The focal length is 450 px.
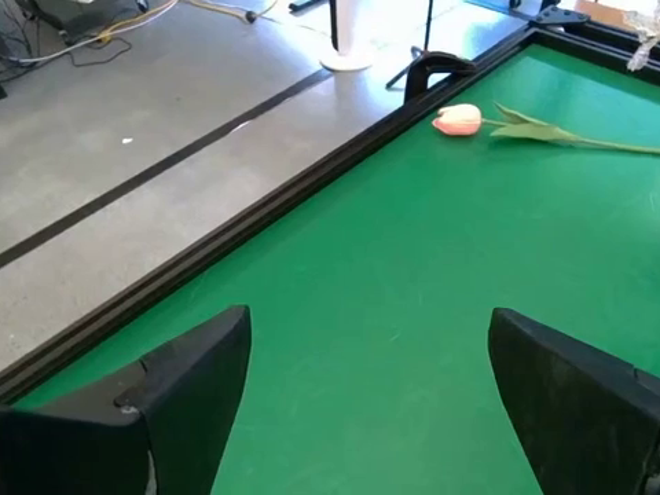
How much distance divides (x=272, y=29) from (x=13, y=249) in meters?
1.81

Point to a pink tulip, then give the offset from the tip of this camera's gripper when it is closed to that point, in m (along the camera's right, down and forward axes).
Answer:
(458, 121), offset (0.135, -0.162, 0.394)

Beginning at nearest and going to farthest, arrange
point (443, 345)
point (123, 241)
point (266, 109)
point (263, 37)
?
point (443, 345)
point (123, 241)
point (266, 109)
point (263, 37)

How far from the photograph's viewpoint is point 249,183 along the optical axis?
5.708 ft

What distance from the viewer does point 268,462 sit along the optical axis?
0.31 meters

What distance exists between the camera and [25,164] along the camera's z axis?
6.319ft

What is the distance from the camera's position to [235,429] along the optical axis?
0.33 m

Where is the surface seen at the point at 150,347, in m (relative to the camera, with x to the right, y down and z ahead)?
(-0.152, 0.084, 0.373)

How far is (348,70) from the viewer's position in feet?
7.39

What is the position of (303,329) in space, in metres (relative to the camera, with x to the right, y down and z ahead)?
(-0.023, 0.069, 0.373)

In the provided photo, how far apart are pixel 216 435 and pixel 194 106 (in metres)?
2.24

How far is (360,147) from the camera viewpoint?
1.626 feet

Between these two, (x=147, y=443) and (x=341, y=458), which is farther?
(x=341, y=458)

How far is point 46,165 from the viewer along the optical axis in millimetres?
1915

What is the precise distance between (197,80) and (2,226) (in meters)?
1.13

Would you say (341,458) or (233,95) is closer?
(341,458)

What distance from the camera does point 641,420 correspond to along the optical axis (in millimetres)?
59

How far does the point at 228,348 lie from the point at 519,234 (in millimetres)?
386
